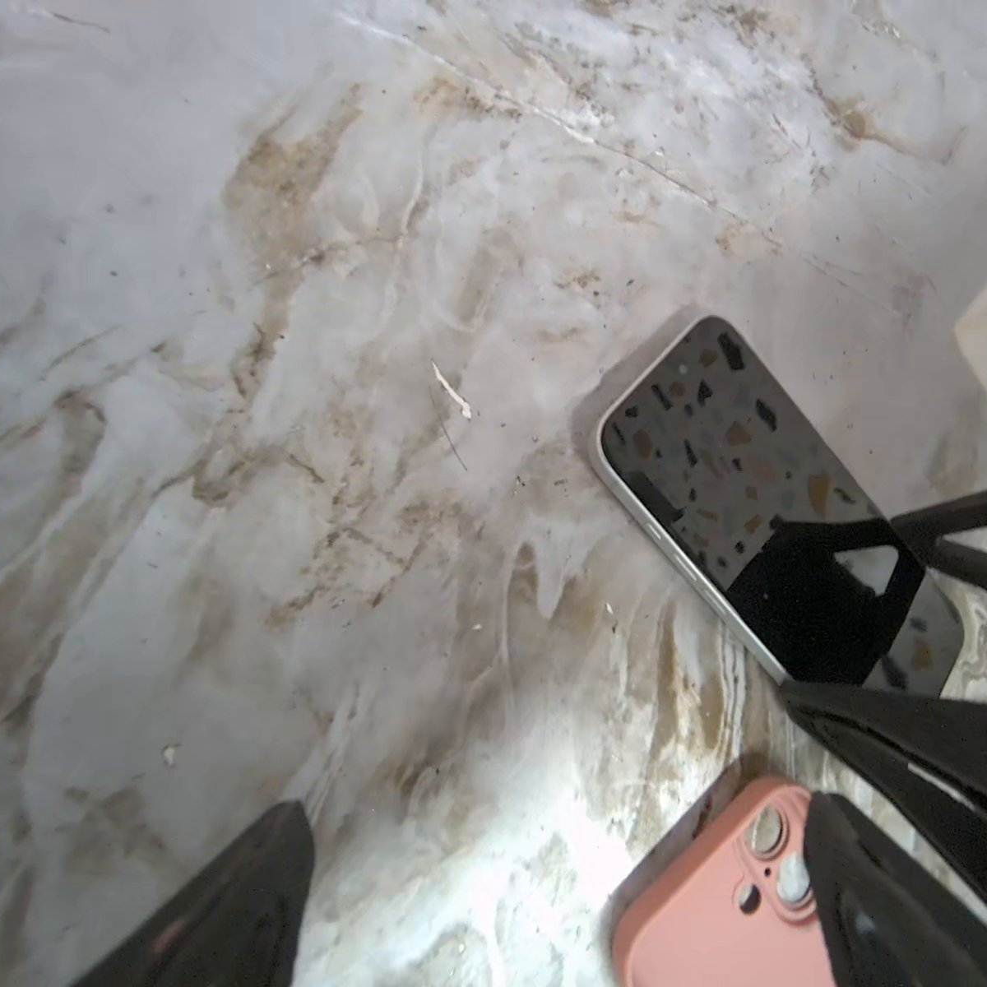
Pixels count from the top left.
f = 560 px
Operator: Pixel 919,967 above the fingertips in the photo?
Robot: Nope.
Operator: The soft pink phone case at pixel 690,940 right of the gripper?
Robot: Yep.
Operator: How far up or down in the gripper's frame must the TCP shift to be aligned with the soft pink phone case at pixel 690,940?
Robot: Down: 85 mm.
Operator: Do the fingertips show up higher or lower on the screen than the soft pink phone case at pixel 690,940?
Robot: Higher.
